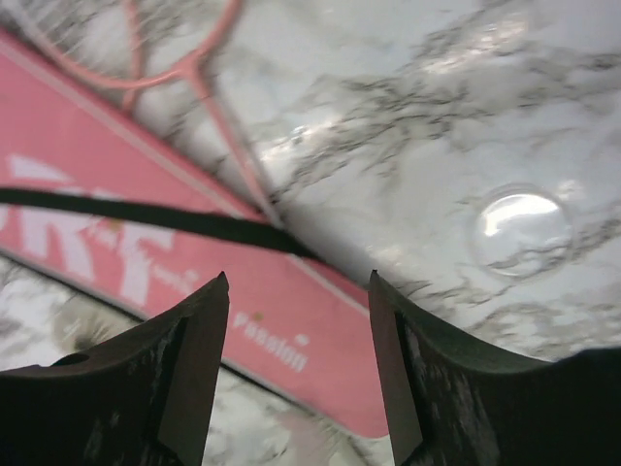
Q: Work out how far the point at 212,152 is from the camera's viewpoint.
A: 29.5 centimetres
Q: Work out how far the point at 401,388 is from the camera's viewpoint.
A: 9.7 centimetres
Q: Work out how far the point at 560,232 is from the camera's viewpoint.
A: 24.6 centimetres
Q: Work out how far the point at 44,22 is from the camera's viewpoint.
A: 28.7 centimetres
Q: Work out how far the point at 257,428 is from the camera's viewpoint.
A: 38.4 centimetres
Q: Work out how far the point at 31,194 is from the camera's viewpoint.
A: 33.8 centimetres
